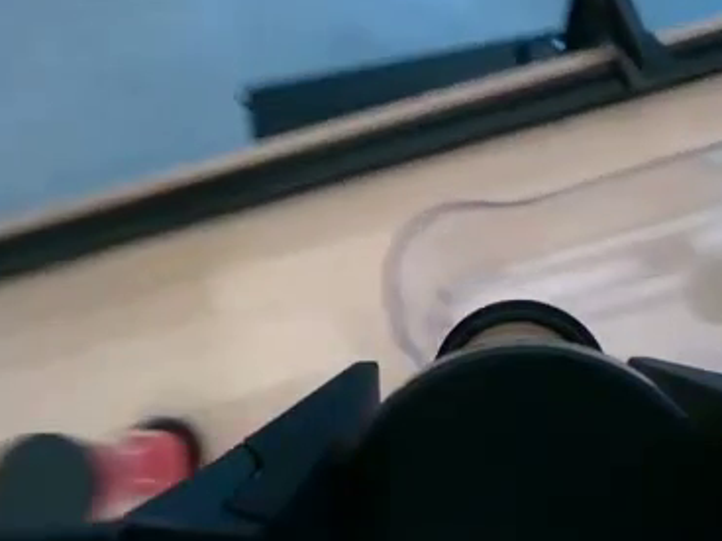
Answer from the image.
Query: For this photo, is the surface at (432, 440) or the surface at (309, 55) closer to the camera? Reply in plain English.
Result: The surface at (432, 440), by the look of it.
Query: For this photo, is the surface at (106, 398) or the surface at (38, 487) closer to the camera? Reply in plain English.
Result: The surface at (38, 487), by the look of it.
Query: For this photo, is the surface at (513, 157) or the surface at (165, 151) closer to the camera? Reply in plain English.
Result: The surface at (513, 157), by the look of it.
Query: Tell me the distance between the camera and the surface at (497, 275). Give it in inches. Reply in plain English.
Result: That's 13.2 in.
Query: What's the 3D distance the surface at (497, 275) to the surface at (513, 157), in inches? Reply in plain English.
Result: Best guess: 2.6 in.
